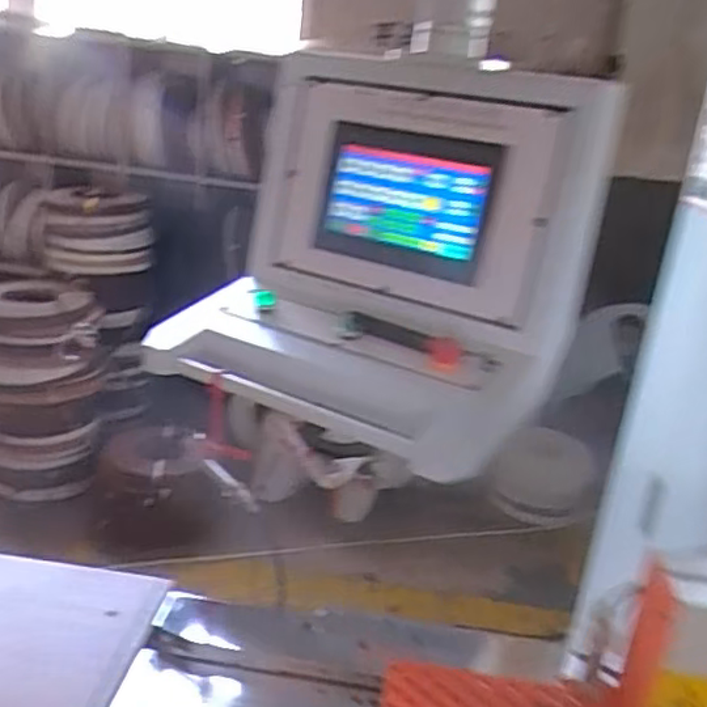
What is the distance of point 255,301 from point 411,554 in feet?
5.661

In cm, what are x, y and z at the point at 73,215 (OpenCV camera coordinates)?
(-101.3, -50.1, 265.5)

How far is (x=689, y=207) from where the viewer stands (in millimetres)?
1162

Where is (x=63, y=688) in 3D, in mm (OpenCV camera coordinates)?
(-303, 350, 767)

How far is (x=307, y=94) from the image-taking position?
3.751 ft

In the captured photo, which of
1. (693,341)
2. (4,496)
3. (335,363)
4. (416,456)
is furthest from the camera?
(4,496)

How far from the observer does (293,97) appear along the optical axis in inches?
47.27

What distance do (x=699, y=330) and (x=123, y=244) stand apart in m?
2.136

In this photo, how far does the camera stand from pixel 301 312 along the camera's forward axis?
1072mm

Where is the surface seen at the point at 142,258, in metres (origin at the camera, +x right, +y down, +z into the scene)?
(-0.802, -0.360, 2.778)

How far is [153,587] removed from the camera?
913 mm

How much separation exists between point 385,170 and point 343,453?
166.6 centimetres

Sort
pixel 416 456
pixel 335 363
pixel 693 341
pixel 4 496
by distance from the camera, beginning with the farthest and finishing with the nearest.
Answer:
pixel 4 496
pixel 693 341
pixel 335 363
pixel 416 456

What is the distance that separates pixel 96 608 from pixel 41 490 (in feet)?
5.834

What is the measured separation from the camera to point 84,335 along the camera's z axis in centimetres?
249.2

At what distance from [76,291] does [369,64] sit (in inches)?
76.66

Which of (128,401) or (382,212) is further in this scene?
(128,401)

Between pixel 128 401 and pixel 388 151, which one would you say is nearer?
pixel 388 151

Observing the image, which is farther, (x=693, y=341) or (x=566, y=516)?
(x=566, y=516)

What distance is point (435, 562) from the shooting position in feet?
8.355

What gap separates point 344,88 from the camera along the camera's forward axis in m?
1.060

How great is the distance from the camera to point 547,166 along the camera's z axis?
0.960m

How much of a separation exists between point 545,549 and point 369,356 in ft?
6.213
